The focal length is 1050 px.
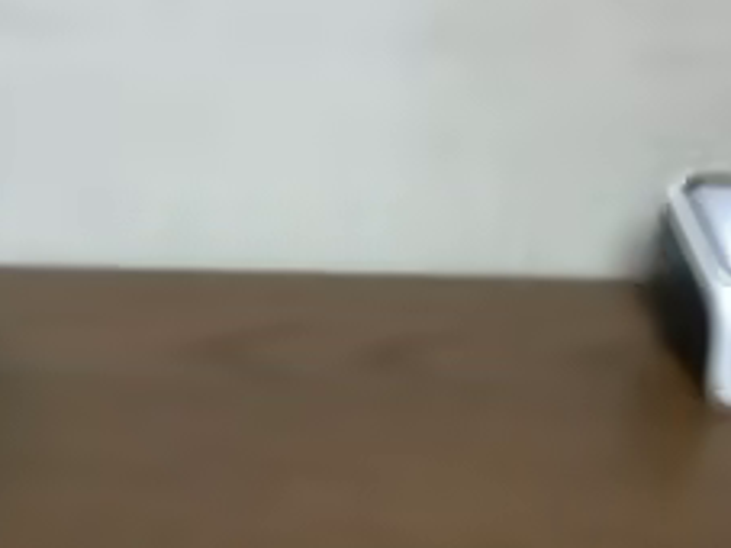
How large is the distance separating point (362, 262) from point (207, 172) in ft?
0.338

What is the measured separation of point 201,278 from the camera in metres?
0.627

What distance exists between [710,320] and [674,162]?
5.95 inches

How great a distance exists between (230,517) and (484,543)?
10.4 cm

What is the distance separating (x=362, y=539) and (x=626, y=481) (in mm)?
124

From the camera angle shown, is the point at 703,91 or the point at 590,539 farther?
the point at 703,91

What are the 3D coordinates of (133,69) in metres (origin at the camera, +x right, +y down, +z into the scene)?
(-0.121, -0.108, 0.599)

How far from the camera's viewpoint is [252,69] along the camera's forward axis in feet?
1.967

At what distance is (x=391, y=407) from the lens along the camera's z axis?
51.2cm

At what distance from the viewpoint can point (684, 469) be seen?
0.465 metres

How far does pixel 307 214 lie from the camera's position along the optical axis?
0.637m

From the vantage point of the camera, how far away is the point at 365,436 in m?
0.489

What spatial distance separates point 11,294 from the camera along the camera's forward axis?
604 millimetres

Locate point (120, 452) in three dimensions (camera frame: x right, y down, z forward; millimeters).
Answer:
(-105, 79, 477)

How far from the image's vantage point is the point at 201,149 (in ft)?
2.032

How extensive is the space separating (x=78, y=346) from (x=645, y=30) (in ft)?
1.143

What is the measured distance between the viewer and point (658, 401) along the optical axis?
517 mm

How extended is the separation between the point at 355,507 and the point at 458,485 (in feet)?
0.155

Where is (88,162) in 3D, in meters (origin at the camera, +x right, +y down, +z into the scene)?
(-0.151, -0.061, 0.623)

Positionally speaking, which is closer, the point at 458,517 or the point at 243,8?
the point at 458,517
